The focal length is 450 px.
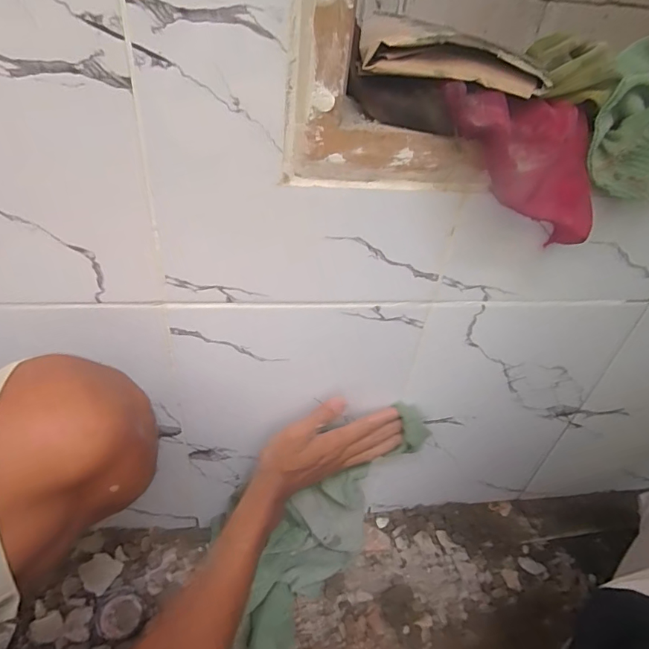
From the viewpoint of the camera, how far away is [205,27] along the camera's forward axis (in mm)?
278

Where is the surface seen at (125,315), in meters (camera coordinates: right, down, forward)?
(-0.179, -0.008, 0.403)

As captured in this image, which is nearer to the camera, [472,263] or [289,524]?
[472,263]

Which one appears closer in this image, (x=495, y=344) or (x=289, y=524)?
(x=495, y=344)

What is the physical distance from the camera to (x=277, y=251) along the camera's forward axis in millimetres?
387

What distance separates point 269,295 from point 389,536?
1.499 feet

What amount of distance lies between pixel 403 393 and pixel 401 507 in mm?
263

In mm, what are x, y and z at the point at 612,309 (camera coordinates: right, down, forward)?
(316, -17, 493)

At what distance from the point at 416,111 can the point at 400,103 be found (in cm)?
1.4

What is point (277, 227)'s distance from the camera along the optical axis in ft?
1.22

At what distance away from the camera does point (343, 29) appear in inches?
11.51

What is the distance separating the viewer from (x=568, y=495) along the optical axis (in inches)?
29.87

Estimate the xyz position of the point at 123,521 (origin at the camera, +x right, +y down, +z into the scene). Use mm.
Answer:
(-274, 269, 614)

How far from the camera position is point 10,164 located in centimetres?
31.2

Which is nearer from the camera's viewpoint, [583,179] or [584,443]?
[583,179]

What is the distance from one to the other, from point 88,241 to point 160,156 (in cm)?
9.3

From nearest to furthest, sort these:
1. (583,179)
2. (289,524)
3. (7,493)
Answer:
1. (7,493)
2. (583,179)
3. (289,524)

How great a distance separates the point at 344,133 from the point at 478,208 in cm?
13.5

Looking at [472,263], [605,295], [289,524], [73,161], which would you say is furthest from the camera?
[289,524]

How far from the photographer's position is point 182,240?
0.37 meters

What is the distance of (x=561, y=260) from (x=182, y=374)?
0.39 m

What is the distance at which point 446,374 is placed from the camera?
515 mm

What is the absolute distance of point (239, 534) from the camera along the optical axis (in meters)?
0.42
